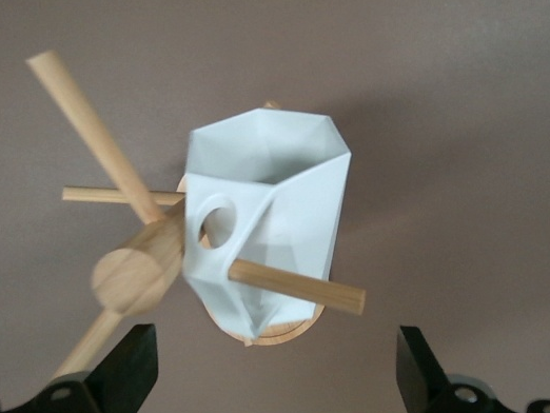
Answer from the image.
The estimated distance from the central post near column 138, row 274 to the point at column 36, row 249 is 36 centimeters.
Comparing the central post near column 138, row 274 with the point at column 278, row 159, the nearer to the camera is the central post near column 138, row 274.
The point at column 507, row 400 has a depth from the camera of 48 centimeters.
From the lens, the point at column 523, row 392 is about 47 centimeters away.
